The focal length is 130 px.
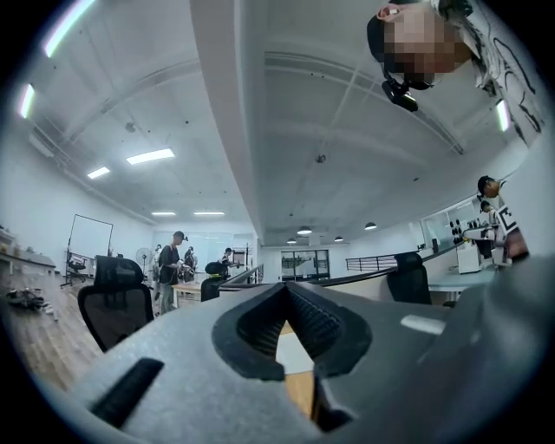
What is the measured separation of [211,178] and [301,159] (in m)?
2.80

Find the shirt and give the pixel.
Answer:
(293, 352)

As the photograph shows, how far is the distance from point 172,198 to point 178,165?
2251mm

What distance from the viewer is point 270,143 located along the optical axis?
8.629 ft

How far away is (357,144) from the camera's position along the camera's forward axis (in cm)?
259.3

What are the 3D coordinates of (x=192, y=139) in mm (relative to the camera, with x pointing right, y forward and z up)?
(-2020, 2332, 1812)

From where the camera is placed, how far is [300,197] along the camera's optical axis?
486.6 cm

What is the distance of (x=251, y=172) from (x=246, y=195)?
0.59m

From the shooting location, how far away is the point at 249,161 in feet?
4.18

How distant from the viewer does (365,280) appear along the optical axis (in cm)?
90.2

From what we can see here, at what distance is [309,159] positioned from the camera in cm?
314.8

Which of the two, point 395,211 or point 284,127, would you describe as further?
point 395,211

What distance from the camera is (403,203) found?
4280 millimetres

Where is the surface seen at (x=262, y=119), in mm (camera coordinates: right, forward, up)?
(-378, 2065, 1863)

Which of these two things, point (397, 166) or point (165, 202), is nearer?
point (397, 166)

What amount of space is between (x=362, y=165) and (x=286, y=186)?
94.07 inches

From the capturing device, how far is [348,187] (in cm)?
429.6

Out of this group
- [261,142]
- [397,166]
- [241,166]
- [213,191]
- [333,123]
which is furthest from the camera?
[213,191]
